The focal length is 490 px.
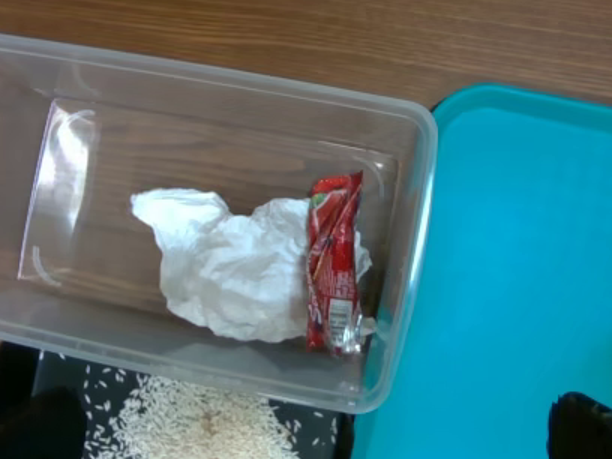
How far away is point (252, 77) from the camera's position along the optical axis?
0.301m

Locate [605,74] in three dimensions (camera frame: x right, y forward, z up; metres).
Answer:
(0.230, 0.368, 0.119)

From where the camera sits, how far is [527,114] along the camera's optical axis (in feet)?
1.216

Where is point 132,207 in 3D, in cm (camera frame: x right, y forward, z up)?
(-13.5, 38.5, 1.7)

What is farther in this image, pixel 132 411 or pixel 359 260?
pixel 132 411

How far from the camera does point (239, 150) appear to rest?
39.2 cm

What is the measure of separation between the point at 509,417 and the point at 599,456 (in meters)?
0.321

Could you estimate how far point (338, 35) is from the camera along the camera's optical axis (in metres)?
0.390

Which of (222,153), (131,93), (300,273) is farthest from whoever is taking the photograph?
(222,153)

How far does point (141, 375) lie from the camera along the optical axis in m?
0.391

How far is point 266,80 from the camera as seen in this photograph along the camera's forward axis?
0.984 feet

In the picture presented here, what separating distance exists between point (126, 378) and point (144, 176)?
16.4 centimetres

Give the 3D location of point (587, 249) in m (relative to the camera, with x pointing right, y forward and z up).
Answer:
(0.214, 0.362, -0.015)

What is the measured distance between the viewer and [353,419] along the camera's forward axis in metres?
0.365

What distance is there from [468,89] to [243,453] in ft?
1.077

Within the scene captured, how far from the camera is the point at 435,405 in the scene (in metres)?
0.367

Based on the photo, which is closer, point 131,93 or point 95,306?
point 131,93

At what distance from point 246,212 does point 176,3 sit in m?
0.183

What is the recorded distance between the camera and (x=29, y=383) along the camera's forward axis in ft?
1.298

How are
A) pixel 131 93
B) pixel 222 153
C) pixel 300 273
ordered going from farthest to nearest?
1. pixel 222 153
2. pixel 131 93
3. pixel 300 273

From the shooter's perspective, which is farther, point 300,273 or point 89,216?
point 89,216

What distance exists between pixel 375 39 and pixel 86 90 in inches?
8.96

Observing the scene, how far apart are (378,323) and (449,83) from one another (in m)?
0.194
